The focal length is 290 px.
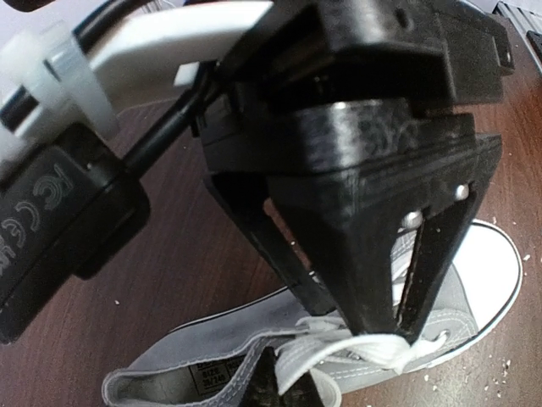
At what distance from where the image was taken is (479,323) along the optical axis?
0.393 ft

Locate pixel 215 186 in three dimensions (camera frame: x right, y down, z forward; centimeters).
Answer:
(-2.1, -0.9, 9.5)

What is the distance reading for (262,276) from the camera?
20.0 centimetres

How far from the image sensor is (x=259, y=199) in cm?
10.2

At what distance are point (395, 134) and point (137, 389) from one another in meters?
0.154

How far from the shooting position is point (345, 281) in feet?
0.163

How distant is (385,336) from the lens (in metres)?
0.071

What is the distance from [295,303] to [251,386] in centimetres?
9.2

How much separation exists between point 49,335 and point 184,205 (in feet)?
0.672

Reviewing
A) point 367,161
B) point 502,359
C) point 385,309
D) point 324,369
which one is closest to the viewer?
point 367,161

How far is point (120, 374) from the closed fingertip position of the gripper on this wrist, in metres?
0.086

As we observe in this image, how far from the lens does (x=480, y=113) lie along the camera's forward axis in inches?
8.79

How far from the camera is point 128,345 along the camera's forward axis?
19.4 cm

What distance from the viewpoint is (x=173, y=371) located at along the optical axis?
0.129 meters

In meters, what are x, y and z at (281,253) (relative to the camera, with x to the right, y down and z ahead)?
(0.001, 0.015, 0.107)

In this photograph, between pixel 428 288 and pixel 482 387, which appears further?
pixel 482 387

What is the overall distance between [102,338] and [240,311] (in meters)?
0.145

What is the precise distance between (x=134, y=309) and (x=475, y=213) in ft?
0.779

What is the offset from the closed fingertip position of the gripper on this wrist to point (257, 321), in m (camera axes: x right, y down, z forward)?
(-0.013, 0.010, 0.063)

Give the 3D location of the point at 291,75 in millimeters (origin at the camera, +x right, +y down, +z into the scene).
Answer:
(2, -23, 43)

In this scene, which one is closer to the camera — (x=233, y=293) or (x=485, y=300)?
(x=485, y=300)

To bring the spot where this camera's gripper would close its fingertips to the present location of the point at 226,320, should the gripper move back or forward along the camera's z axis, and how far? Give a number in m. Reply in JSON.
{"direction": "forward", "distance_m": 0.070}

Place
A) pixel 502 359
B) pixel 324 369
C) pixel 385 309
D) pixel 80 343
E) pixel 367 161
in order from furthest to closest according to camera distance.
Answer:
pixel 80 343
pixel 502 359
pixel 324 369
pixel 385 309
pixel 367 161

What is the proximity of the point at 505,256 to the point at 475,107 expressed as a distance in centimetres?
17.9

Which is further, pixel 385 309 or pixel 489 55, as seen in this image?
pixel 385 309

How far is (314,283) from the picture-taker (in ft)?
0.383

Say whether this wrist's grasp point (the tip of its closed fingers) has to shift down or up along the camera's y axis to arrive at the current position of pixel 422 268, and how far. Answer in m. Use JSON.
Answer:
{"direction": "up", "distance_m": 0.036}
